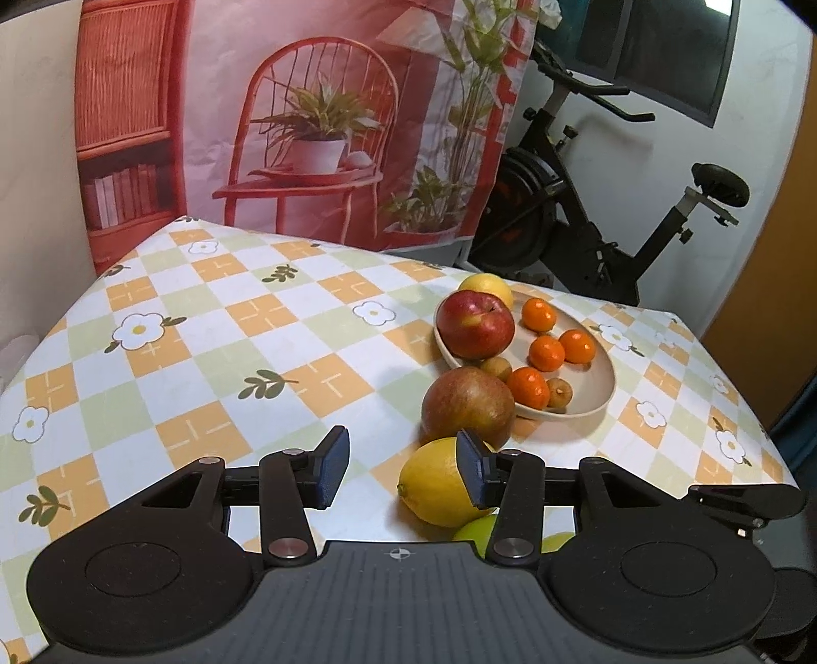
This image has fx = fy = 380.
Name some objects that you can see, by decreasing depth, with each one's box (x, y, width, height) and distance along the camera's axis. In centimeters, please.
- black exercise bike: [468, 40, 282, 265]; 125.1 cm
- small orange fruit: [521, 298, 36, 35]; 39.3 cm
- yellow lemon: [458, 273, 56, 37]; 36.7 cm
- small orange fruit: [559, 329, 37, 35]; 36.6 cm
- white plate: [434, 292, 182, 129]; 34.6 cm
- small orange fruit: [528, 335, 37, 37]; 34.2 cm
- small brown fruit: [480, 357, 32, 25]; 31.4 cm
- red apple: [436, 290, 79, 70]; 30.9 cm
- small brown fruit: [547, 378, 26, 31]; 30.4 cm
- small orange fruit: [507, 367, 43, 43]; 28.8 cm
- reddish brown round fruit: [421, 367, 94, 82]; 23.6 cm
- yellow lemon: [397, 437, 91, 91]; 19.7 cm

